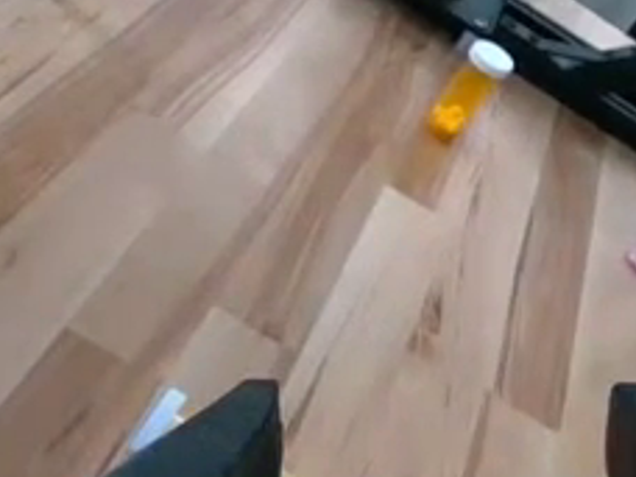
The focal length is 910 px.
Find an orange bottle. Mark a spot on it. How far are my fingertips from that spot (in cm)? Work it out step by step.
Where the fingertips would meet: pixel (463, 427), depth ≈ 11.0 cm
Orange bottle: pixel (489, 65), depth ≈ 52.8 cm
Forward = object depth - fingertip depth = 52.8 - 11.0 = 41.8 cm
Right of the fingertips ≈ 5.4 cm
Down from the fingertips ≈ -13.8 cm
Total distance = sqrt(forward^2 + right^2 + down^2) = sqrt(41.8^2 + 5.4^2 + (-13.8)^2) = 44.3 cm
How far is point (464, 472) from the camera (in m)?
0.404
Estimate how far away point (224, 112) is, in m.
0.482
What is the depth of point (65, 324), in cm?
35.4
